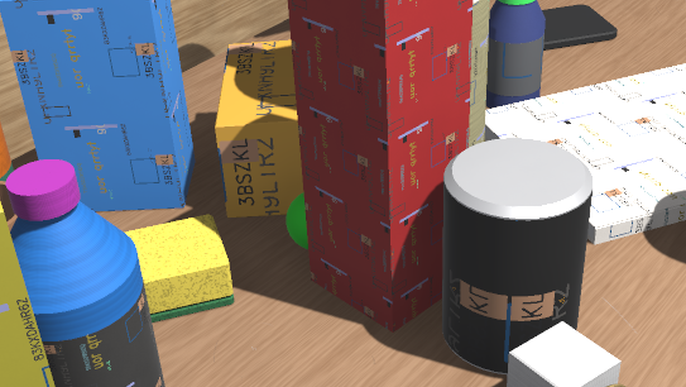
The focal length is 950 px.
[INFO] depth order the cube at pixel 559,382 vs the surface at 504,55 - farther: the surface at 504,55
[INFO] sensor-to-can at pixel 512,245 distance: 46.9 centimeters
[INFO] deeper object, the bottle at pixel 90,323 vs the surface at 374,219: the surface at 374,219
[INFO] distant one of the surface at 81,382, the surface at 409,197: the surface at 409,197
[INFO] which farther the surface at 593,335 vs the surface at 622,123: the surface at 622,123
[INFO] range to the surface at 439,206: 53.6 centimeters
